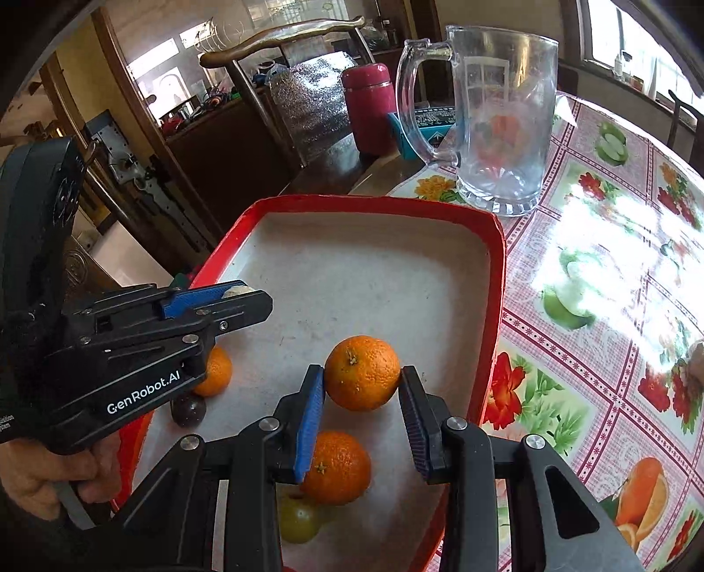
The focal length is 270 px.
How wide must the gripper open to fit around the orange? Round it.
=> Looks like 3 centimetres.
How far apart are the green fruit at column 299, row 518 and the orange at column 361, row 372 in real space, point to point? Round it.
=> roughly 8 centimetres
